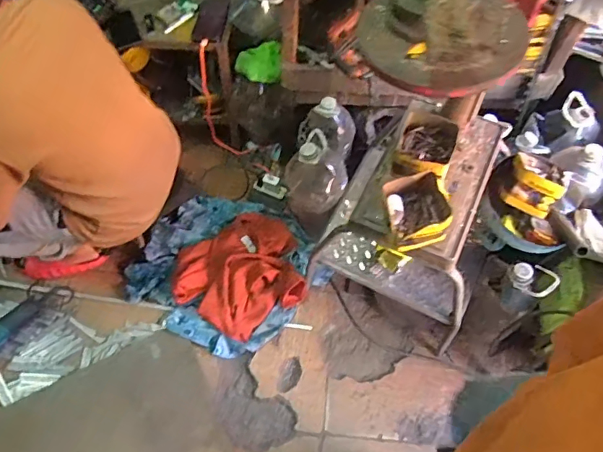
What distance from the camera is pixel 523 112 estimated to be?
126.3cm

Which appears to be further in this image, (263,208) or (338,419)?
(263,208)

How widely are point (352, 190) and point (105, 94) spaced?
0.646 meters

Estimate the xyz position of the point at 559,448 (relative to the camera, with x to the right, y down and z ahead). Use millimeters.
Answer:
(167, 144, 302)

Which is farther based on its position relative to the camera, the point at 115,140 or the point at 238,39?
the point at 238,39

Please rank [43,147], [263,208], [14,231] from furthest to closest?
[263,208]
[14,231]
[43,147]

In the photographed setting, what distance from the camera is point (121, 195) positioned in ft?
3.579

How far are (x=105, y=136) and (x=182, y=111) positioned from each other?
534 millimetres

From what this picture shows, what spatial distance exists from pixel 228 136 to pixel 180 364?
70.0 centimetres

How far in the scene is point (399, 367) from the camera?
4.260ft

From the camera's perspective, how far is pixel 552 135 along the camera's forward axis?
3.949 feet

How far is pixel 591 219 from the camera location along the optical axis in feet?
3.421

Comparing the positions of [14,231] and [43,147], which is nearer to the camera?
[43,147]

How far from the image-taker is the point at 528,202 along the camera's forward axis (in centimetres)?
104.1

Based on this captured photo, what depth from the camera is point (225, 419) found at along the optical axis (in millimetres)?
1206

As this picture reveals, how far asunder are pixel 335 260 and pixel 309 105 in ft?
1.593

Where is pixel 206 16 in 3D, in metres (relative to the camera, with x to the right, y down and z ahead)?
(-0.279, -0.616, 1.401)

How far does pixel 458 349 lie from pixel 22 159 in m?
1.122

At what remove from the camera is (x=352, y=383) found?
1.281m

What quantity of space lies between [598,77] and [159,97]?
4.115 ft

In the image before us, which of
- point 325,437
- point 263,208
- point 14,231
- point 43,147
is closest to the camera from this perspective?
point 43,147

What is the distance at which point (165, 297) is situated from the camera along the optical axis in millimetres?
1349

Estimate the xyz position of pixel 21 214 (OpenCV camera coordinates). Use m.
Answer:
(-0.610, -0.026, 1.050)
